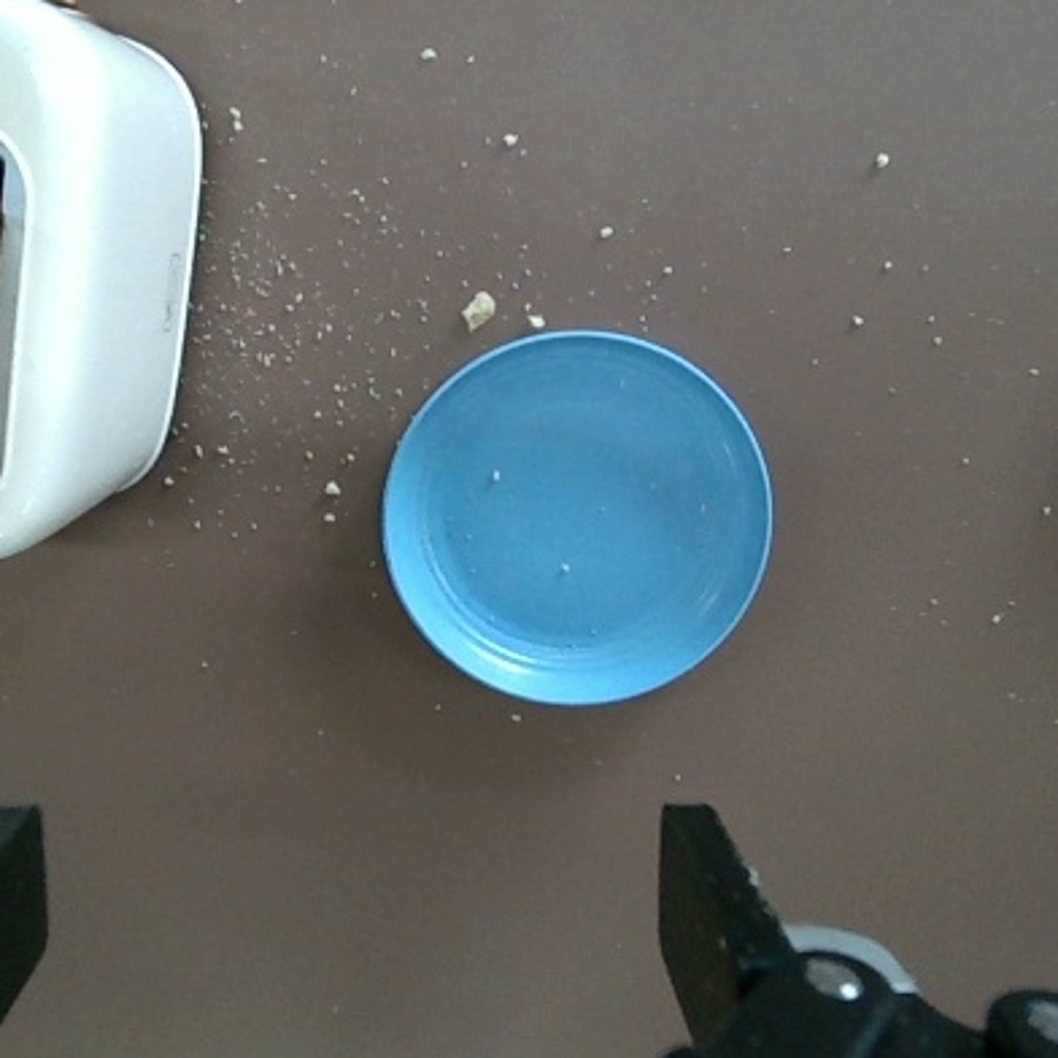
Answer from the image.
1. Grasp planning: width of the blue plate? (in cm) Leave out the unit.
19.7
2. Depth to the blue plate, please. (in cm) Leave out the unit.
55.0
